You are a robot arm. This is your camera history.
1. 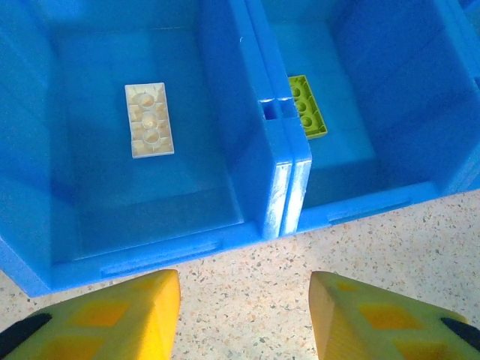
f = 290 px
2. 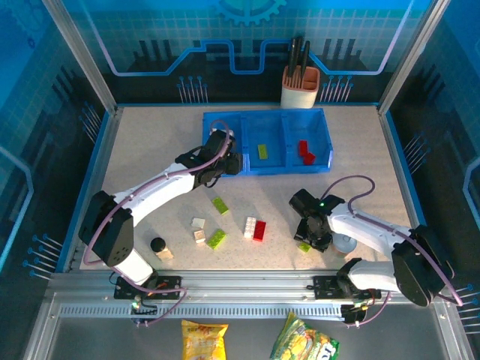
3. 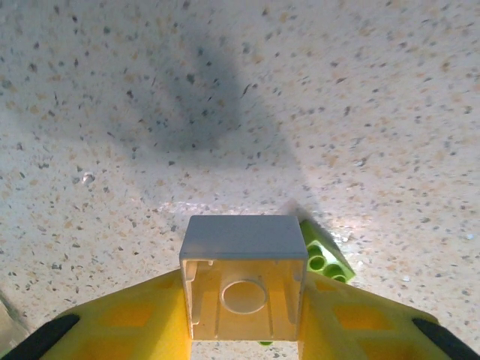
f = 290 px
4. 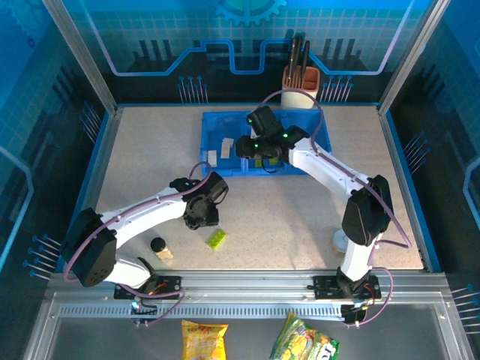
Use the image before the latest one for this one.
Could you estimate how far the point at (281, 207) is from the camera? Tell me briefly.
Maybe 0.150 meters.

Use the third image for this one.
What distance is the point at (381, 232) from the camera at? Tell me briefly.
0.158 meters from the camera.

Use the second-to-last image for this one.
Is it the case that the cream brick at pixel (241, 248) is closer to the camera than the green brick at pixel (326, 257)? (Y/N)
Y.

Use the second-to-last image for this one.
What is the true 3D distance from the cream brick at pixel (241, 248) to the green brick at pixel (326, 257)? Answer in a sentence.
It comes to 0.077 meters.

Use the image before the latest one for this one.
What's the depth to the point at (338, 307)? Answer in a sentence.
Its depth is about 0.067 meters.

